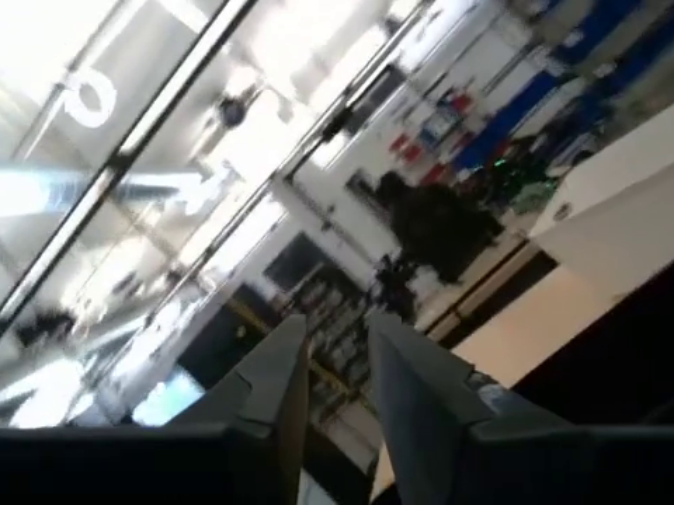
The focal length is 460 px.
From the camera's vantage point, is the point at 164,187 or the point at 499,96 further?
the point at 499,96

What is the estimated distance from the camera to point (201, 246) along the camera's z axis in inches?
194.59

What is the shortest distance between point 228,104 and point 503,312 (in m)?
3.60

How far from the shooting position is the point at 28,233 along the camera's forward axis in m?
3.21

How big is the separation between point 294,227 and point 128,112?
2164 mm

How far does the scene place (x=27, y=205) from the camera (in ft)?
7.73

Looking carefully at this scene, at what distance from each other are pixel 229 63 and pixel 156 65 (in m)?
0.91

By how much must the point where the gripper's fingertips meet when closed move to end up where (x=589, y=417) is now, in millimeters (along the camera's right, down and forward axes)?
(95, 44, 71)

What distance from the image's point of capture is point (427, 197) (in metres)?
2.25

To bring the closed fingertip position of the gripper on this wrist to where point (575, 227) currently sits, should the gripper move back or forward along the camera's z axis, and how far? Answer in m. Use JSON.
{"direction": "forward", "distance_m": 0.851}

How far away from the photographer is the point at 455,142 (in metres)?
4.60

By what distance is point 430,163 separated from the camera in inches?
183.42

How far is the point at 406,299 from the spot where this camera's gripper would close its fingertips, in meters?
2.33

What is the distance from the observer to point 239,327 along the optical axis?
2.32 m

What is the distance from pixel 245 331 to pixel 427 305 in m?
0.93

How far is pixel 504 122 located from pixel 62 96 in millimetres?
3776

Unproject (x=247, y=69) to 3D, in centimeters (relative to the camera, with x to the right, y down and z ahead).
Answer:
(-82.2, -167.8, 411.1)

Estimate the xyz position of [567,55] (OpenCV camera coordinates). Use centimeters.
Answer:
(209.3, -179.7, 428.4)

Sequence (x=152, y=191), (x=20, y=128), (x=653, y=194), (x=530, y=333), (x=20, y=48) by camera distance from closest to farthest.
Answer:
1. (x=653, y=194)
2. (x=530, y=333)
3. (x=20, y=48)
4. (x=20, y=128)
5. (x=152, y=191)

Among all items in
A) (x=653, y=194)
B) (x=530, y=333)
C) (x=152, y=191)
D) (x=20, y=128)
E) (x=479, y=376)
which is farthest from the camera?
(x=152, y=191)

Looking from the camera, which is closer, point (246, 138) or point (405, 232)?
point (405, 232)

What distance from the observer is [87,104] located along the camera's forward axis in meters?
2.61

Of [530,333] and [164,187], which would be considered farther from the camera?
[164,187]

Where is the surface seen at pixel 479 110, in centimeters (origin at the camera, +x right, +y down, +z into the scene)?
(137.4, -138.4, 452.3)

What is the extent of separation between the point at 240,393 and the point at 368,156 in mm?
4814

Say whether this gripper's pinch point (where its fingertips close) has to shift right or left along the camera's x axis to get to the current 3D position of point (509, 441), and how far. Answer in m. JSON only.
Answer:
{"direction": "right", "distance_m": 0.018}

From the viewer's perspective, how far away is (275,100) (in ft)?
15.06
